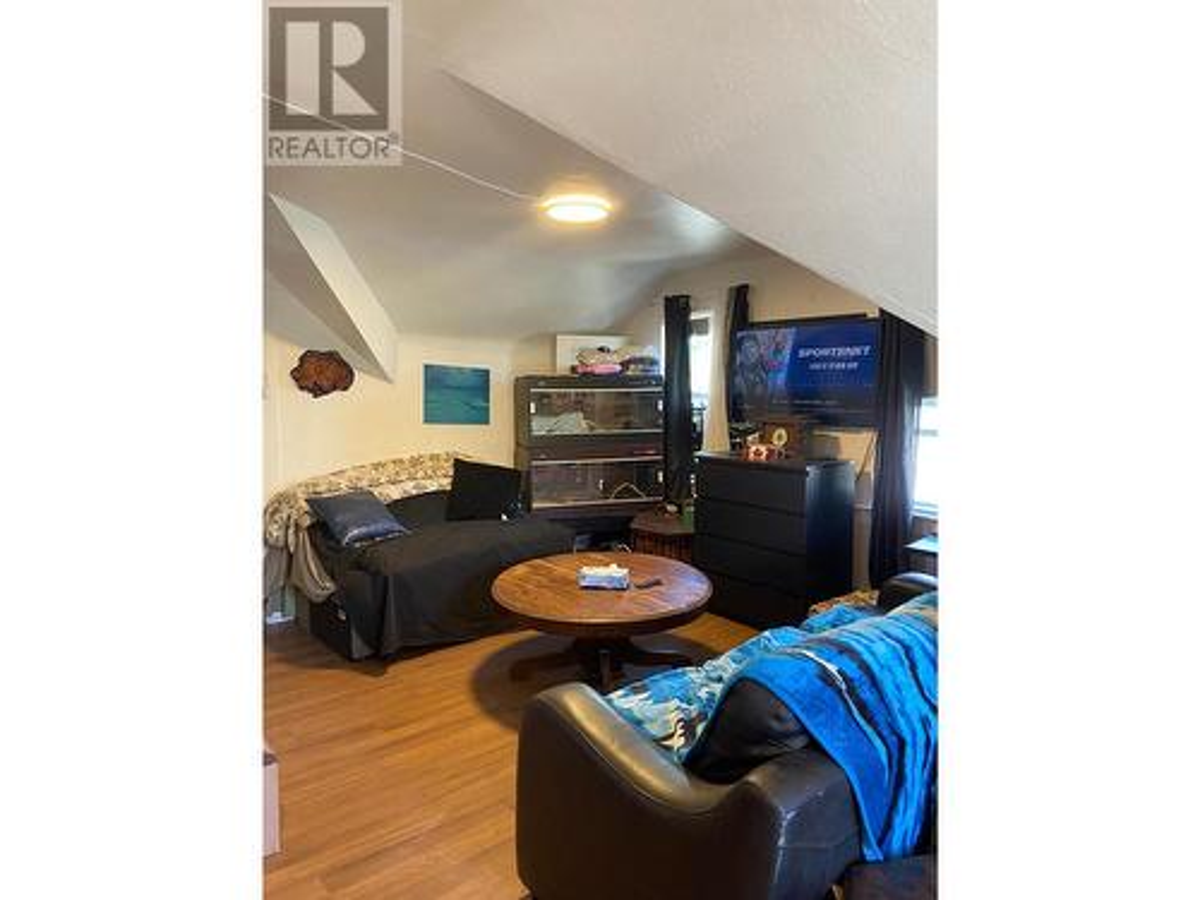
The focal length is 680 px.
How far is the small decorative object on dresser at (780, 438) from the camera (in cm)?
411.1
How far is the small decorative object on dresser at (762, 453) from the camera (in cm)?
404.5
